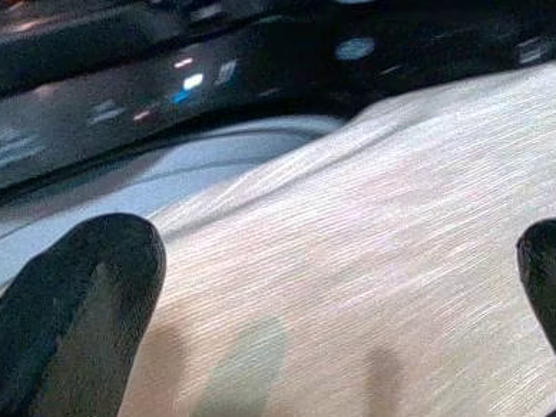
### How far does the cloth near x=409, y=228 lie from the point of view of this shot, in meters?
0.205 m

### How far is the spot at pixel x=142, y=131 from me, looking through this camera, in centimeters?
61.7 cm

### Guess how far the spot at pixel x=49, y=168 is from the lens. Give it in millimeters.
581 mm

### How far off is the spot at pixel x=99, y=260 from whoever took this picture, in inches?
3.1 in

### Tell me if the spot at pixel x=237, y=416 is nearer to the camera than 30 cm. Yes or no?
yes

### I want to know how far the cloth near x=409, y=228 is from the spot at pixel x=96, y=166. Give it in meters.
0.476 m

